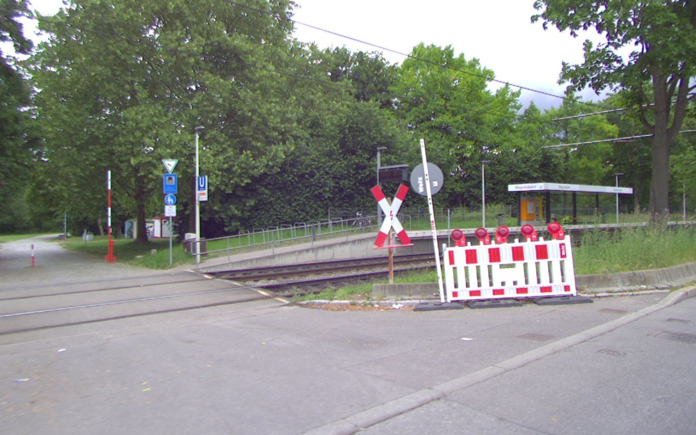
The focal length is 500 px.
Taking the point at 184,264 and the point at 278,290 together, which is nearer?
the point at 278,290

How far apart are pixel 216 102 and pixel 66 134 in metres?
9.17

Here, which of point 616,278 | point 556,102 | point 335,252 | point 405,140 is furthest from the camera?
point 556,102

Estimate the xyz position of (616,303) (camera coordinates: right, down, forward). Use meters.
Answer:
(4.22, 1.30, 8.29)

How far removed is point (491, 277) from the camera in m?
9.72

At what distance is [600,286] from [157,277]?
11111mm

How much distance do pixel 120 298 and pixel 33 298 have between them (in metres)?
2.10

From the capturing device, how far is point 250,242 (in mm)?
22069

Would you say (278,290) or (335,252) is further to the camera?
(335,252)

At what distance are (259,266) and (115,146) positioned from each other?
13.9 metres

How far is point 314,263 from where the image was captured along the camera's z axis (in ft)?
62.8

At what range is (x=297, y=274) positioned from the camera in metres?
16.6

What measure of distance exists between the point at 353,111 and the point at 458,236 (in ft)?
29.0

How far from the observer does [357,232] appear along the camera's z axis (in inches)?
993

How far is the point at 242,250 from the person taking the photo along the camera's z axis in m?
21.7

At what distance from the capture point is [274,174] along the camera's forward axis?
89.5ft

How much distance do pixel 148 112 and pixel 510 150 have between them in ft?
98.8

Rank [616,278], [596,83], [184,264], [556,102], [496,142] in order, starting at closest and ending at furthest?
[616,278]
[596,83]
[184,264]
[496,142]
[556,102]

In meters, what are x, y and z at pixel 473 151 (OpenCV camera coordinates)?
(10.86, -5.59, 44.76)

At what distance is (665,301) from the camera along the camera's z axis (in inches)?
333

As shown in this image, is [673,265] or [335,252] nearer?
[673,265]

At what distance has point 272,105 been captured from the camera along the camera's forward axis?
1066 inches

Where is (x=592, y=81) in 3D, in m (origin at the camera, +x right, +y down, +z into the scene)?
(6.66, -3.58, 14.19)
